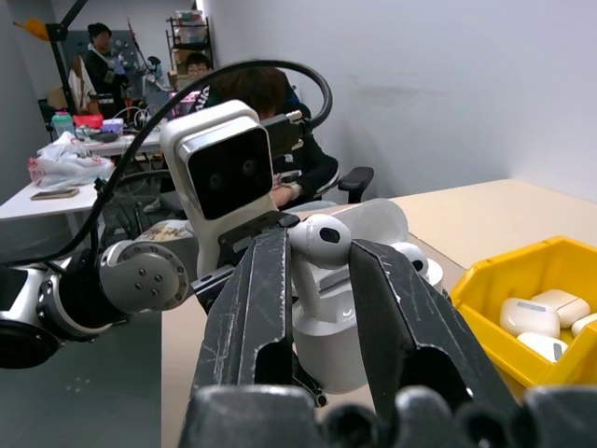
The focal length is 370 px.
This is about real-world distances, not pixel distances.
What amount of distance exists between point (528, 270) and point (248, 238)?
332 millimetres

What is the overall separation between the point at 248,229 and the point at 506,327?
29.0 cm

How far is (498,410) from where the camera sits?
0.054 m

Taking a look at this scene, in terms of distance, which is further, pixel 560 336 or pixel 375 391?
pixel 560 336

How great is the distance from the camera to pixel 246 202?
190mm

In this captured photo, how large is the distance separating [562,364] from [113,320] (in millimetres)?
331

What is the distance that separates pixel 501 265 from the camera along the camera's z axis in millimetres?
358

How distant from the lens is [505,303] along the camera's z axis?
0.368m

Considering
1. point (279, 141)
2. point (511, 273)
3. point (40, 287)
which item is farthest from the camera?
point (511, 273)

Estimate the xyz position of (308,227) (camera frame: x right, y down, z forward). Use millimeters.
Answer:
(4, 1, 102)

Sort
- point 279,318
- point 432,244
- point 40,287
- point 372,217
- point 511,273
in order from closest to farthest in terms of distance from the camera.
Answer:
point 279,318
point 372,217
point 40,287
point 511,273
point 432,244

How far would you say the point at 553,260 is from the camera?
394mm

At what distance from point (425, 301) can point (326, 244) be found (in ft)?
0.115

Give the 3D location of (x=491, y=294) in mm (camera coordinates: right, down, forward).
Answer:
(195, 70, 361)

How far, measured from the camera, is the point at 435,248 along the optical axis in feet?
1.820

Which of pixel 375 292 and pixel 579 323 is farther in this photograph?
pixel 579 323

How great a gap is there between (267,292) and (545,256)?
0.421m

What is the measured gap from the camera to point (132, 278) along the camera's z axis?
25.7cm

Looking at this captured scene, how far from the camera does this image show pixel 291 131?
19.6cm

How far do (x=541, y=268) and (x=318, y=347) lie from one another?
1.202 ft

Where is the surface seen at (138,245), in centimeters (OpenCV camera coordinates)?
(-11.0, 1.6, 26.0)

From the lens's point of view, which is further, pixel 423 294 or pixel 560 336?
pixel 560 336

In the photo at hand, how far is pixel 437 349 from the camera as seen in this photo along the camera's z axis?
0.198ft
